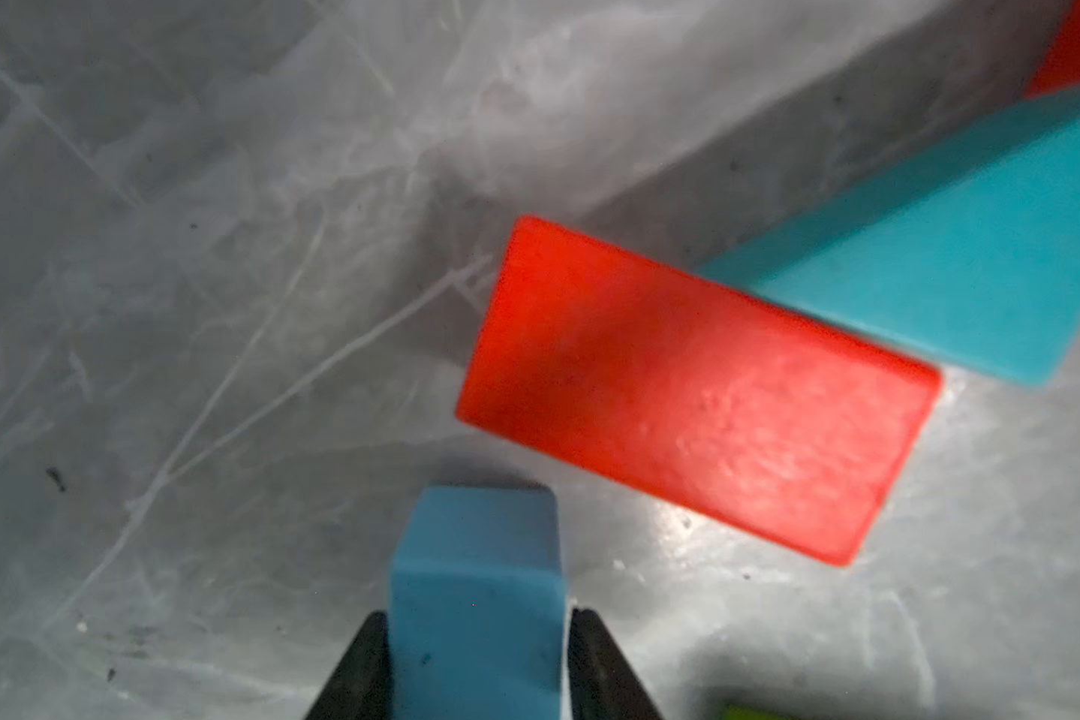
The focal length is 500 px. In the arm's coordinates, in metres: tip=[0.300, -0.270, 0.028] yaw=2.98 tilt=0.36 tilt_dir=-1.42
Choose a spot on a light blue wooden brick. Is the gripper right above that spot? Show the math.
Light blue wooden brick: pixel (474, 569)
Where the gripper would land: (499, 634)
Gap right in the picture ≈ -0.002 m
Gap up in the picture ≈ 0.021 m
Picture right, in the arm's axes = (cos(yaw), sin(yaw)) = (cos(2.98), sin(2.98)) = (-0.987, 0.161)
Picture up, in the arm's axes = (-sin(yaw), cos(yaw)) = (-0.161, -0.987)
Move = gap right · picture right + gap up · picture up = -0.002 · (-0.987, 0.161) + 0.021 · (-0.161, -0.987) = (-0.001, -0.021) m
Target = tip + move = (0.300, -0.270) + (-0.001, -0.021) = (0.299, -0.291) m
Distance to move = √((-0.001)² + (-0.021)²) = 0.021 m
Lined up (within 0.02 m)? 0.021 ≥ 0.02, so no
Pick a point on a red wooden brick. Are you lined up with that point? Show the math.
Red wooden brick: pixel (696, 390)
Where the gripper would land: (499, 634)
Gap right in the picture ≈ 0.029 m
Gap up in the picture ≈ 0.048 m
Picture right, in the arm's axes = (cos(yaw), sin(yaw)) = (cos(2.98), sin(2.98)) = (-0.987, 0.161)
Picture up, in the arm's axes = (-sin(yaw), cos(yaw)) = (-0.161, -0.987)
Move = gap right · picture right + gap up · picture up = 0.029 · (-0.987, 0.161) + 0.048 · (-0.161, -0.987) = (-0.036, -0.043) m
Target = tip + move = (0.300, -0.270) + (-0.036, -0.043) = (0.264, -0.313) m
Distance to move = √((-0.036)² + (-0.043)²) = 0.056 m
Lined up (within 0.02 m)? 0.056 ≥ 0.02, so no
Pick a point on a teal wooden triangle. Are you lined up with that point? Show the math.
Teal wooden triangle: pixel (947, 242)
Where the gripper would land: (499, 634)
Gap right in the picture ≈ 0.059 m
Gap up in the picture ≈ 0.066 m
Picture right, in the arm's axes = (cos(yaw), sin(yaw)) = (cos(2.98), sin(2.98)) = (-0.987, 0.161)
Picture up, in the arm's axes = (-sin(yaw), cos(yaw)) = (-0.161, -0.987)
Move = gap right · picture right + gap up · picture up = 0.059 · (-0.987, 0.161) + 0.066 · (-0.161, -0.987) = (-0.069, -0.056) m
Target = tip + move = (0.300, -0.270) + (-0.069, -0.056) = (0.231, -0.326) m
Distance to move = √((-0.069)² + (-0.056)²) = 0.089 m
Lined up (within 0.02 m)? 0.089 ≥ 0.02, so no
